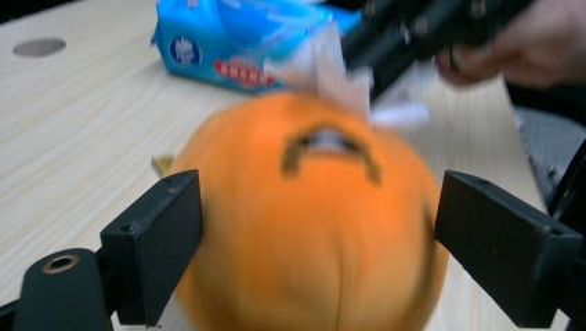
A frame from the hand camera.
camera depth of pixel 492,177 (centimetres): 24.5
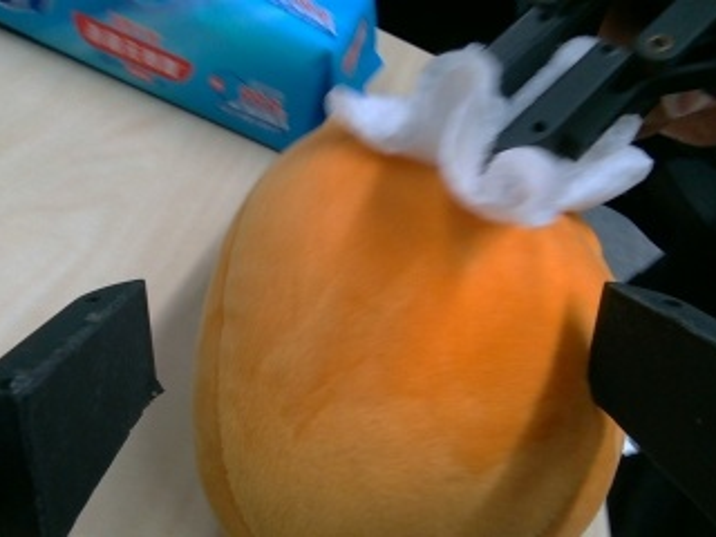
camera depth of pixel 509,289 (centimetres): 9.8
